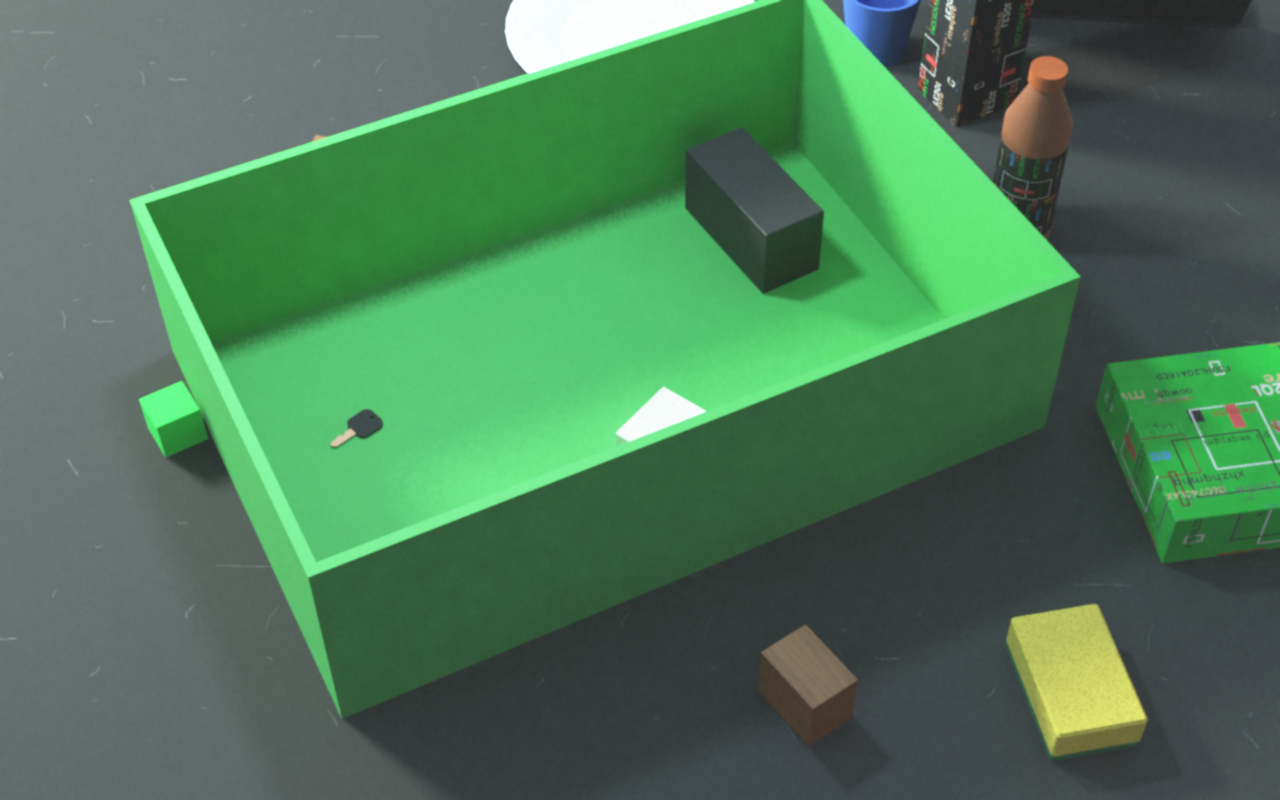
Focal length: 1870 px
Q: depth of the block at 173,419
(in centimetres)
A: 146 cm
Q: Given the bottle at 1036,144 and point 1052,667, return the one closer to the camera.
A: Point 1052,667
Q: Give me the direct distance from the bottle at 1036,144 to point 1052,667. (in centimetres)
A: 46 cm
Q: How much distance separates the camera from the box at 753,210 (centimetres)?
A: 156 cm
